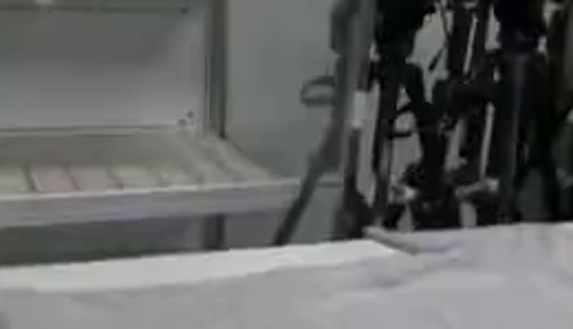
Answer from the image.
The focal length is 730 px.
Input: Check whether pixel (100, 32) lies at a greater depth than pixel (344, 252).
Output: Yes
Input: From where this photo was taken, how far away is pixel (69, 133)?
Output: The depth is 1.18 metres.
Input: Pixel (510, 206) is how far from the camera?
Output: It's 1.39 metres away.
